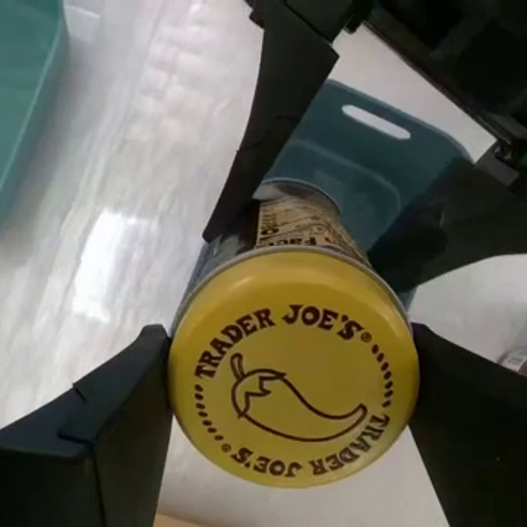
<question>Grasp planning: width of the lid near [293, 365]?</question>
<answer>4.7 centimeters.</answer>
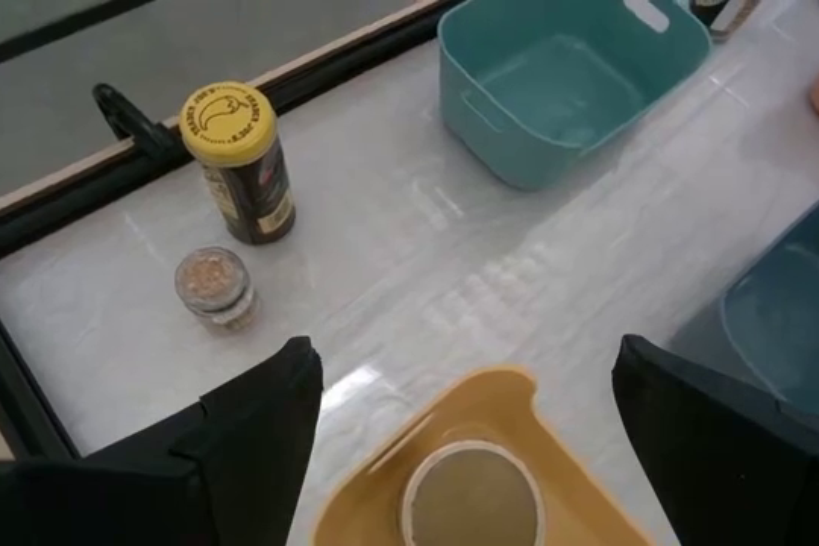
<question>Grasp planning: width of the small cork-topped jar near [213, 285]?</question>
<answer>3.8 centimeters.</answer>
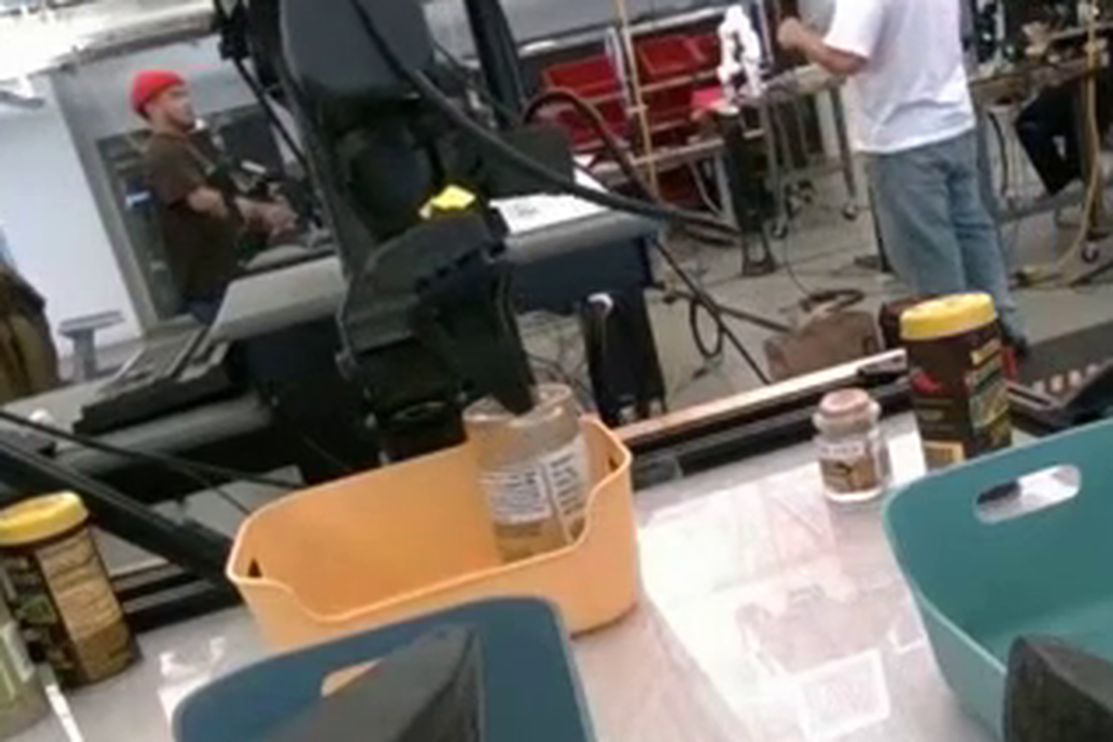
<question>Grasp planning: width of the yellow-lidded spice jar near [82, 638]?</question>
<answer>5.2 centimeters.</answer>
